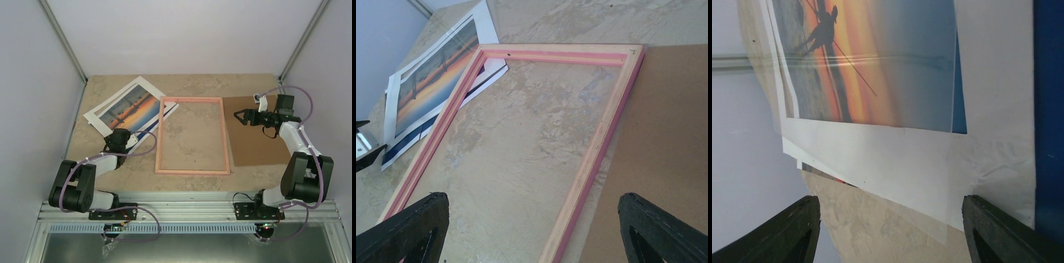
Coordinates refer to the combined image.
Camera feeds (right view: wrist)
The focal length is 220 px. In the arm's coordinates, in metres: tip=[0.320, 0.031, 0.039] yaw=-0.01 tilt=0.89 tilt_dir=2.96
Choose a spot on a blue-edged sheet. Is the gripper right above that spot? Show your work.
Blue-edged sheet: pixel (1047, 109)
Where the gripper would land: (930, 187)
Offset right in the picture ≈ 0.044 m
Offset up in the picture ≈ 0.047 m
Picture right, in the arm's axes = (cos(yaw), sin(yaw)) = (cos(-0.01), sin(-0.01)) = (1.000, -0.010)
Picture up, in the arm's axes = (-sin(yaw), cos(yaw)) = (0.010, 1.000)
Move = offset right × picture right + offset up × picture up = 0.044 × (1.000, -0.010) + 0.047 × (0.010, 1.000) = (0.044, 0.047) m
New position = tip + move = (0.320, 0.031) + (0.044, 0.047) = (0.364, 0.078) m
Length of the move = √(0.044² + 0.047²) = 0.064 m
Lined up (within 0.02 m)? 0.064 ≥ 0.02, so no
